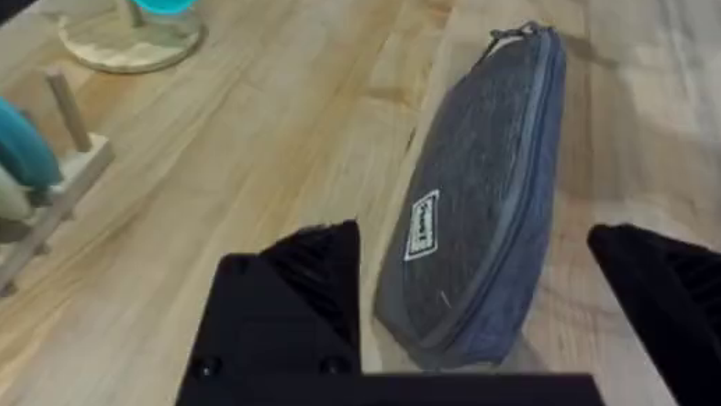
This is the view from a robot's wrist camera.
How far into the scene is the rack at column 11, row 260, counting from the camera?

255 millimetres

In this picture, how far from the camera is the bag at column 479, row 219?

234 millimetres

Depth reading at the surface at column 592, row 179?

370 millimetres

How far does the surface at column 200, row 285 lie from the point of view of this shot?

273 millimetres

What distance separates the surface at column 469, row 45 from the camera?

451 millimetres

Which of the two, the surface at column 449, row 306 or the surface at column 382, row 316, is further from the camera?

the surface at column 382, row 316

Depth estimate for the surface at column 214, row 391, please.

100 millimetres

How much distance separates the camera from the surface at column 7, row 41?

367 millimetres

